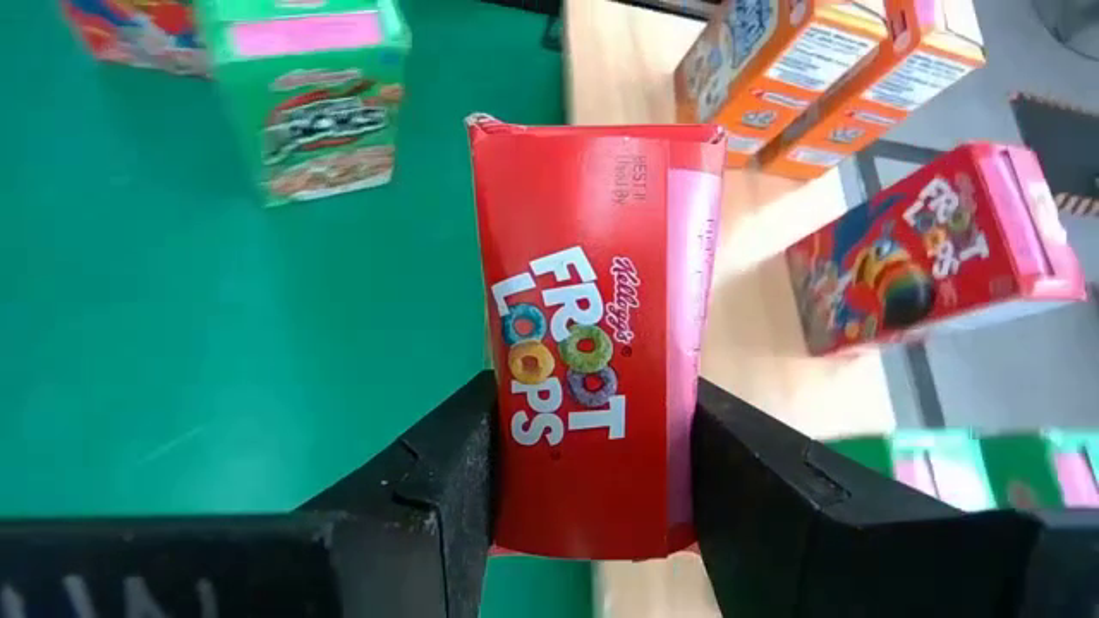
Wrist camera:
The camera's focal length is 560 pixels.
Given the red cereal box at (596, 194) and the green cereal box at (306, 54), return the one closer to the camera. the red cereal box
